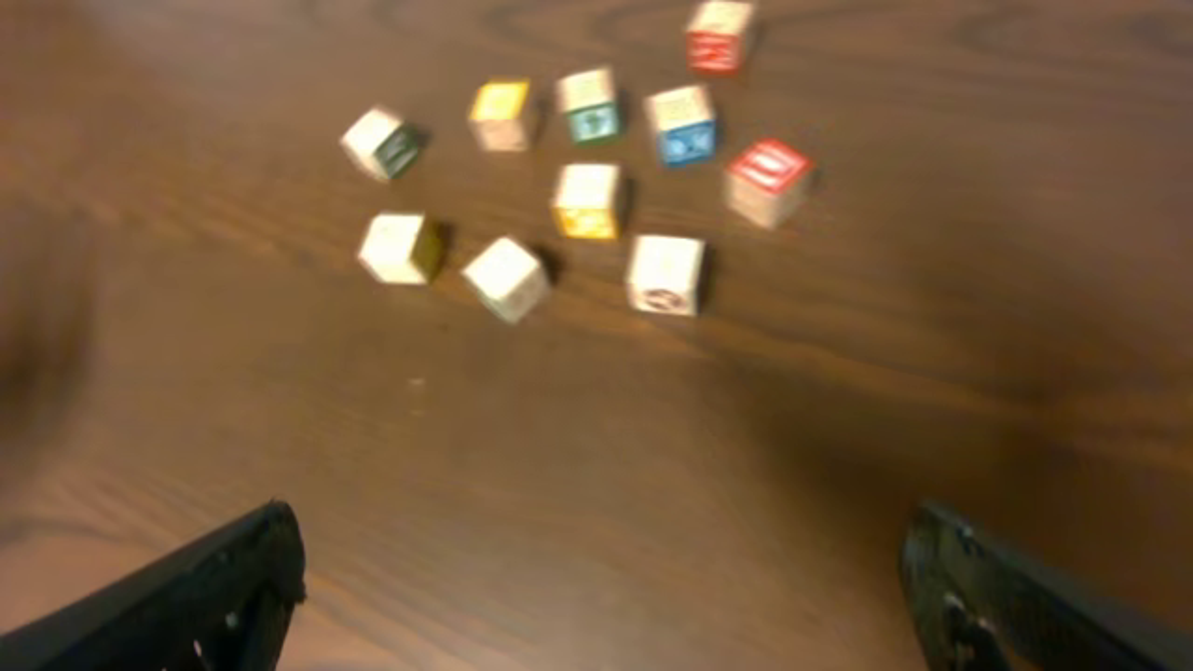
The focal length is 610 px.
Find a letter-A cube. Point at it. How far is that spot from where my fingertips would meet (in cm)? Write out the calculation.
Where the fingertips would meet: pixel (589, 555), depth ≈ 9.5 cm
Letter-A cube: pixel (504, 273), depth ≈ 31.8 cm
Ahead = object depth - fingertip depth = 31.8 - 9.5 = 22.3 cm
Right of the fingertips ≈ -4.5 cm
Down from the fingertips ≈ -6.6 cm
Distance = √(ahead² + right² + down²) = √(22.3² + (-4.5)² + (-6.6)²) = 23.7 cm
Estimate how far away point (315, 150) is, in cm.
43.9
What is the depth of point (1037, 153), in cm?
32.4
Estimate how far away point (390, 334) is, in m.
0.35
